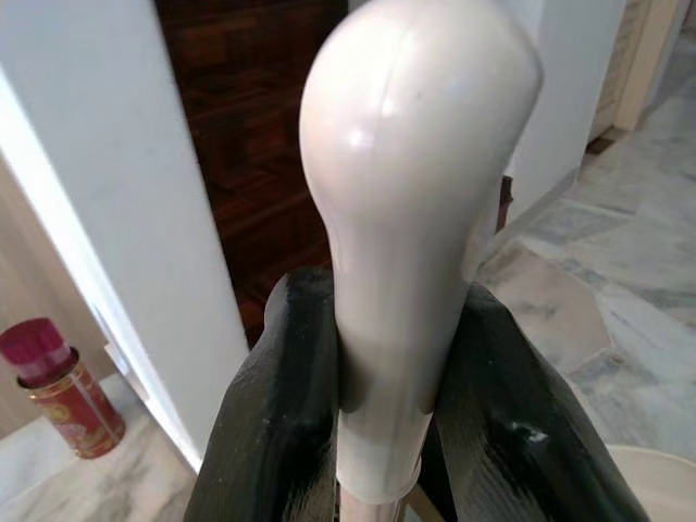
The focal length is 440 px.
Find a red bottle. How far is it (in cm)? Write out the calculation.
Position in the image: (51, 374)
Edges: (14, 326), (113, 446)
Size in pixels = √((113 - 14)² + (446 - 326)²) = 156 px
True size ≈ 31.7 cm
Distance = focal length · true size / size in pixels = 440 · 31.7 / 156 = 89.4 cm
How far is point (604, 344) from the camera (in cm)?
107.3
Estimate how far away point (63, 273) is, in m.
0.928
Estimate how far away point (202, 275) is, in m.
0.611
